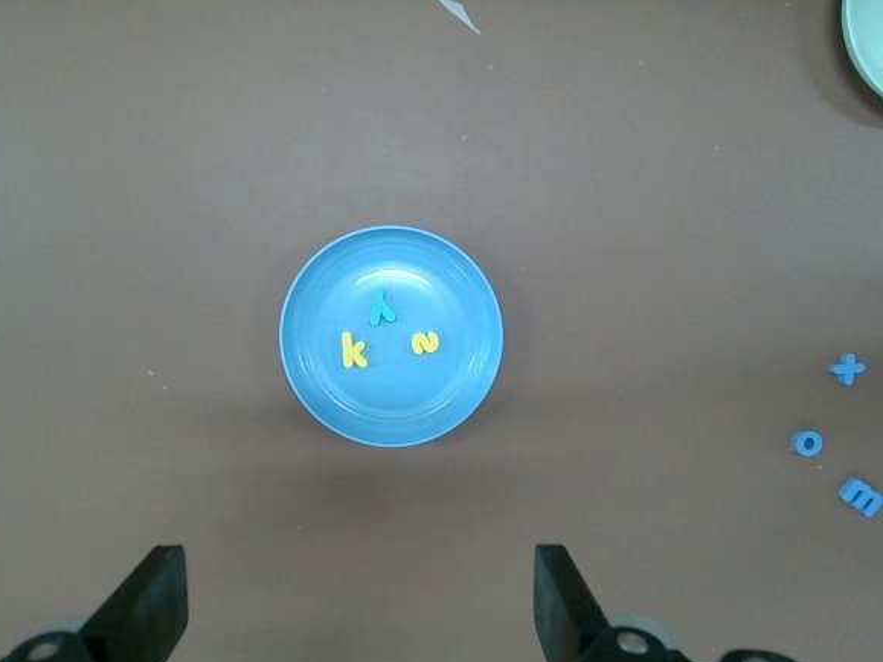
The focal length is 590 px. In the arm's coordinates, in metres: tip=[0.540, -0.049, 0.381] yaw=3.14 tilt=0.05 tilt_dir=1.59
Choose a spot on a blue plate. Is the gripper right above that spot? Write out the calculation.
Blue plate: pixel (389, 321)
Where the gripper would land: (388, 346)
Gap right in the picture ≈ 0.001 m
Gap up in the picture ≈ 0.024 m
Picture right, in the arm's axes = (cos(yaw), sin(yaw)) = (cos(3.14), sin(3.14)) = (-1.000, 0.002)
Picture up, in the arm's axes = (-sin(yaw), cos(yaw)) = (-0.002, -1.000)
Move = gap right * picture right + gap up * picture up = 0.001 * (-1.000, 0.002) + 0.024 * (-0.002, -1.000) = (-0.001, -0.024) m
New position = tip + move = (0.540, -0.049) + (-0.001, -0.024) = (0.539, -0.073) m
Distance to move = sqrt((-0.001)^2 + (-0.024)^2) = 0.024 m
Lined up (within 0.02 m)? 0.024 >= 0.02, so no
